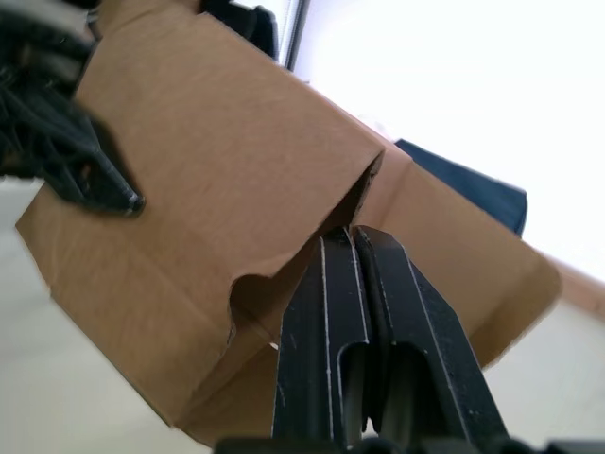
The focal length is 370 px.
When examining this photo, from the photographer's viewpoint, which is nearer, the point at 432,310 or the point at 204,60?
the point at 432,310

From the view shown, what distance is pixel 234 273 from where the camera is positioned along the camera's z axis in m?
0.10

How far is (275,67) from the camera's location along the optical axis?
0.10m

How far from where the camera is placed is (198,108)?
0.10m

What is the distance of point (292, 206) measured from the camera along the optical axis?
0.10 m

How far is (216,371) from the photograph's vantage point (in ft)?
0.35

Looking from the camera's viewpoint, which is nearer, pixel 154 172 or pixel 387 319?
pixel 387 319

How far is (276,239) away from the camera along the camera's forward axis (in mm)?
96

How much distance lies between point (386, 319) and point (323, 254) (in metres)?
0.02

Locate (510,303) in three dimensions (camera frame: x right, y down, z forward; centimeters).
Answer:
(5.8, 2.2, 10.2)

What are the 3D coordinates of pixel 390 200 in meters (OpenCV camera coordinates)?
(0.025, -0.007, 0.107)

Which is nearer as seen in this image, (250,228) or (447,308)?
(447,308)

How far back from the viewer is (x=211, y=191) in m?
0.10

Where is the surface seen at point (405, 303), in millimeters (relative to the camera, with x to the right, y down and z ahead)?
(18, 14, 65)

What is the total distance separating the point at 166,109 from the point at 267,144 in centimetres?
3.5

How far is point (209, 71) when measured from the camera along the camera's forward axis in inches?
4.15

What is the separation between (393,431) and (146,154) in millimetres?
95

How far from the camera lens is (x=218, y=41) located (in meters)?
0.11

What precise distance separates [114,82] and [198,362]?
8.9 cm

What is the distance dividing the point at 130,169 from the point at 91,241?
0.090 feet

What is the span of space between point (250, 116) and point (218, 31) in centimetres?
2.9
